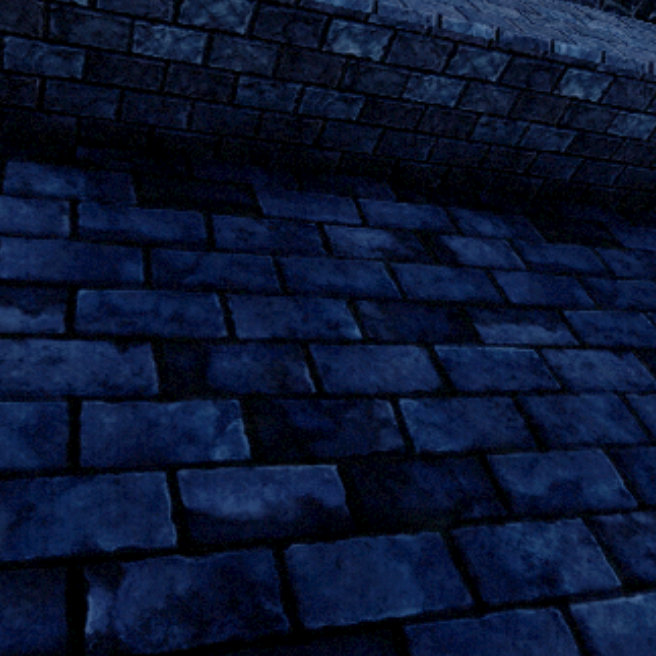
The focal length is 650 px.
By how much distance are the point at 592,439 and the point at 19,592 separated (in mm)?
2340

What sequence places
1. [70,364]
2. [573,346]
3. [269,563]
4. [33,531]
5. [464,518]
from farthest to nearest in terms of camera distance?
[573,346] → [464,518] → [70,364] → [269,563] → [33,531]

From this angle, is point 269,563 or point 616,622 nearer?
point 269,563

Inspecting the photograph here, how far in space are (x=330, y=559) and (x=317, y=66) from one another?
2361mm

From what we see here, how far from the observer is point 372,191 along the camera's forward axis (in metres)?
3.85

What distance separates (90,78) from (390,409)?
208 centimetres

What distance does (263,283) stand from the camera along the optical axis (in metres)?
2.95

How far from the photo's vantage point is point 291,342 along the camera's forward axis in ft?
9.19

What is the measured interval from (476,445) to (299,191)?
1661 millimetres

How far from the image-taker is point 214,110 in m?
3.28

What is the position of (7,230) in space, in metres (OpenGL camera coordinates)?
(-1.38, 0.42, -2.63)

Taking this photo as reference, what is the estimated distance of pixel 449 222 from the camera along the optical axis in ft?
12.9

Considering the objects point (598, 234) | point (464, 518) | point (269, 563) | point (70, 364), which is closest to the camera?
point (269, 563)

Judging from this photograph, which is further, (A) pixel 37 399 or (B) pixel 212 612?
(A) pixel 37 399

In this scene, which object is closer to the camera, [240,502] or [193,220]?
[240,502]

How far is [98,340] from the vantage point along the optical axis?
7.96ft

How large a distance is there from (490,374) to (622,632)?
3.54 feet

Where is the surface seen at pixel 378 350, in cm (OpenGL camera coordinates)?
(21, -8, -294)

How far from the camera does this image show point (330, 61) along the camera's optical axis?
3269 mm

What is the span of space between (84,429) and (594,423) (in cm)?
220

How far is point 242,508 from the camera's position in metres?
2.19

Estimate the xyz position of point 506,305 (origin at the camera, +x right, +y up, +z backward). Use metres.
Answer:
(0.93, 0.14, -3.57)

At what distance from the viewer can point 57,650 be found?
1736 mm
